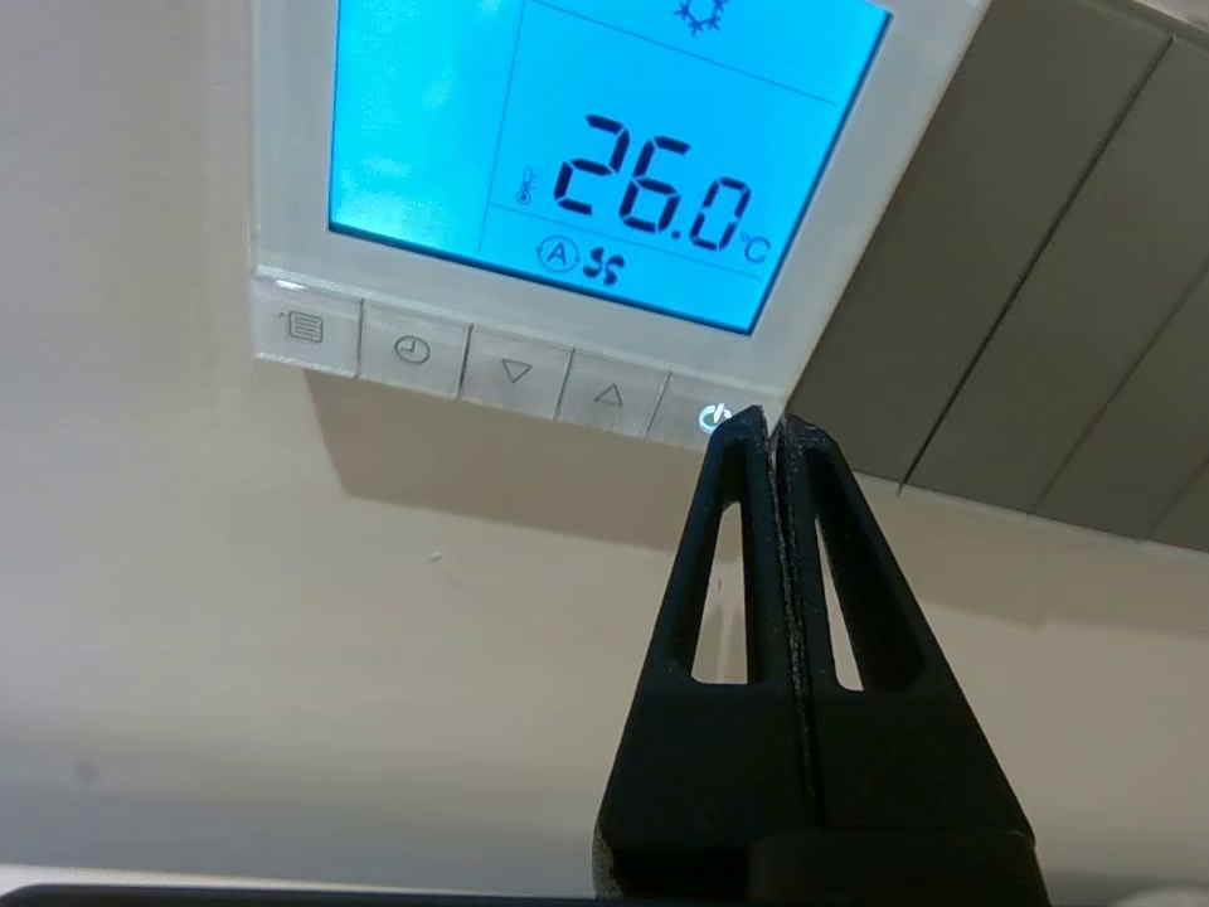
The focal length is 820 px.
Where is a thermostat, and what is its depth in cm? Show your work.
Pixel: (578, 178)
Edge pixels: (255, 222), (875, 222)
Size in pixels = 875 - 255 = 620 px
True size ≈ 8.9 cm
Depth = focal length × true size / size in pixels = 820 × 8.9 / 620 = 11.8 cm
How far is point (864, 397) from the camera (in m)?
0.15
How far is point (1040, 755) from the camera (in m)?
0.26
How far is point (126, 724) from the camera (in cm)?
21.9
